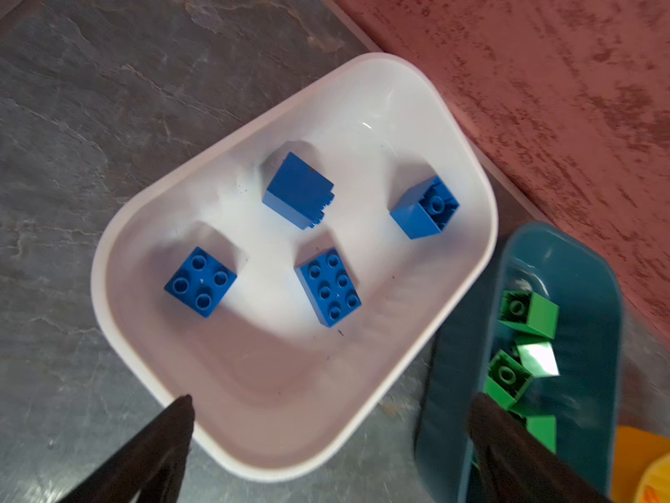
Q: What's the distance from my viewpoint to the point at (561, 219)? (in cm) Answer in a sentence.
A: From where the picture was taken, the point at (561, 219) is about 36.1 cm away.
Q: What's the distance from my viewpoint to the white tub at (99, 279)? (in cm) Answer in a sentence.
A: From where the picture was taken, the white tub at (99, 279) is about 12.5 cm away.
Q: What's the distance from my viewpoint to the point at (485, 163)? (in cm) Answer in a sentence.
A: From where the picture was taken, the point at (485, 163) is about 33.0 cm away.
Q: What's the distance from my viewpoint to the point at (449, 24)? (in cm) Answer in a sentence.
A: From where the picture was taken, the point at (449, 24) is about 24.7 cm away.
Q: What's the distance from my viewpoint to the point at (567, 419)? (in cm) Answer in a sentence.
A: From where the picture was taken, the point at (567, 419) is about 27.8 cm away.
Q: What's the distance from my viewpoint to the point at (594, 222)? (in cm) Answer in a sentence.
A: From where the picture was taken, the point at (594, 222) is about 33.9 cm away.
Q: Quick sanity check: the point at (73, 205) more than 30 cm out from the camera? True or false?
A: false
